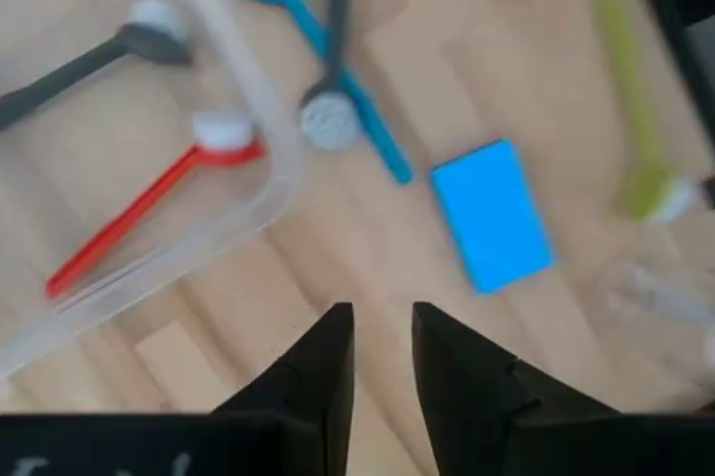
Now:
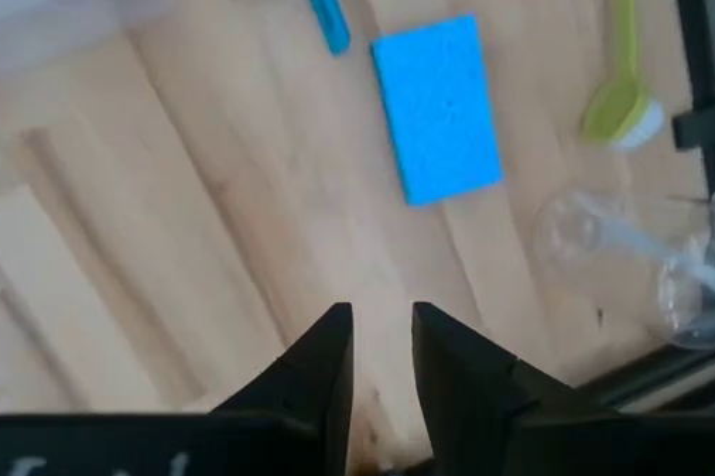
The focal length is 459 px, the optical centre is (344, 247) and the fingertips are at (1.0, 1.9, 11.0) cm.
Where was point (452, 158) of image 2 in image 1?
[511, 252]
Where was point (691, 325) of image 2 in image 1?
out of view
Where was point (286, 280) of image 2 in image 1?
[383, 370]
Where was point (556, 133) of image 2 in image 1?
[597, 214]
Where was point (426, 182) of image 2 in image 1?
[491, 273]
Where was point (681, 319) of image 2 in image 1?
out of view
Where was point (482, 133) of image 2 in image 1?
[534, 228]
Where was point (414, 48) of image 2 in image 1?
[466, 172]
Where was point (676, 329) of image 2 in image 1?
out of view
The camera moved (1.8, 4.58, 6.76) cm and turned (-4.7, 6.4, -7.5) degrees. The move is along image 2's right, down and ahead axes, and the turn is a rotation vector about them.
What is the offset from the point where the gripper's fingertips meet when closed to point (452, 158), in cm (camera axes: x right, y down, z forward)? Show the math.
Same point in image 1: (511, 252)
Lens distortion: small
Without the rotation = (511, 252) rotated by (4.7, -6.4, 7.5) degrees = (456, 233)
Parallax in y = 233 - 158 = 75 px
Pixels from centre = 233 - 247 = -14 px
Depth = (focal length * move down - pixels from centre * move ahead) / parallax = (459 * 4.58 - (-14) * 6.76) / 75 = (2102.22 - (-94.64)) / 75 = 2196.86 / 75 = 29.3 cm
Right of the camera = (x - centre x) * depth / focal length = (452 - 344) * 29.3 / 459 = 6.9 cm
Down from the camera = (y - centre y) * depth / focal length = (158 - 247) * 29.3 / 459 = -5.7 cm
Offset = (right, down, depth) - fingertips = (6.9, -5.7, 29.3) - (1.0, 1.9, 11.0) = (5.9, -7.6, 18.3) cm
Between the fingers? no
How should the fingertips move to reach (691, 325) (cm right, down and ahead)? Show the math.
Same point in image 1: out of view, so can't triangulate
Depth by eye ~ 22.1 cm
Right of the camera ~ 17.0 cm
Down from the camera ~ 3.8 cm
Offset = (right, down, depth) - fingertips = (17.0, 3.8, 22.1) - (1.0, 1.9, 11.0) = (16.0, 1.9, 11.1) cm
Between the fingers? no
